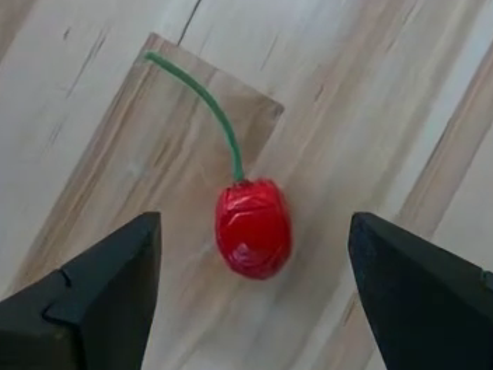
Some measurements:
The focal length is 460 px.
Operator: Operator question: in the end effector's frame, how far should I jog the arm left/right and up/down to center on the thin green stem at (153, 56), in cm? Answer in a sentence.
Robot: The gripper should go 3.0 centimetres to the left and 3.8 centimetres up.
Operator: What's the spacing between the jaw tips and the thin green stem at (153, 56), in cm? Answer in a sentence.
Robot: Measured at the fingertips, my distance to the thin green stem at (153, 56) is 5.9 centimetres.
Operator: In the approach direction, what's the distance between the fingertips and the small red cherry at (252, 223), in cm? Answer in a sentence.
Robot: Along the tool axis, the small red cherry at (252, 223) sits beyond the tool tip by 1.0 centimetres.
